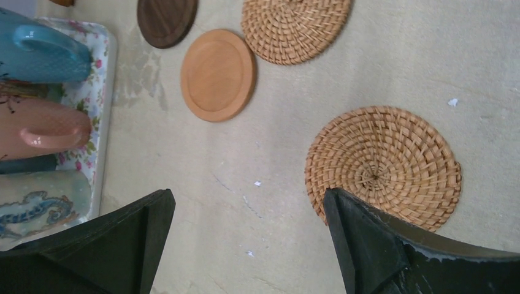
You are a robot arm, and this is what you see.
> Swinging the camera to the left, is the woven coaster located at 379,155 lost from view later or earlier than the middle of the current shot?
earlier
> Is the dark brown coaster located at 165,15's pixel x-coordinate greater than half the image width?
no
